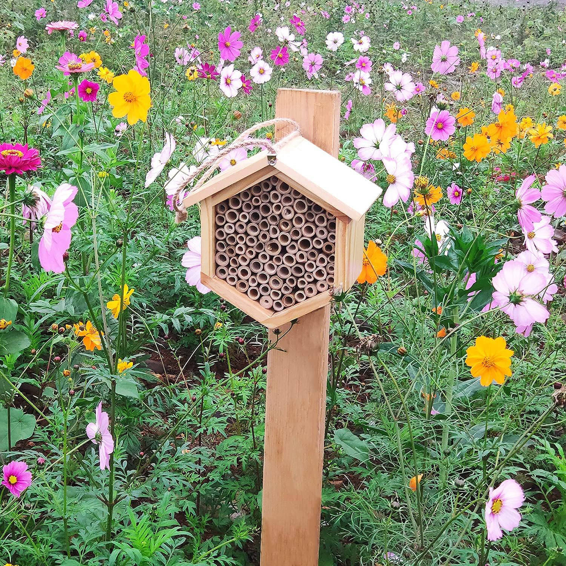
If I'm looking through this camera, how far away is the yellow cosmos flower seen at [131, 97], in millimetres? 976 millimetres or so.
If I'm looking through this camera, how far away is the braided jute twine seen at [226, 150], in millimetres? 877 millimetres or so.
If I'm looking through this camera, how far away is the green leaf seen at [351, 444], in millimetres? 1095 millimetres or so.
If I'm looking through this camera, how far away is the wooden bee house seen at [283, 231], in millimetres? 894 millimetres or so.
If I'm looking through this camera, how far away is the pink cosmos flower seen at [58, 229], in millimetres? 886 millimetres or so.
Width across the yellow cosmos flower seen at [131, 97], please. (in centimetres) roughly 5.7 centimetres
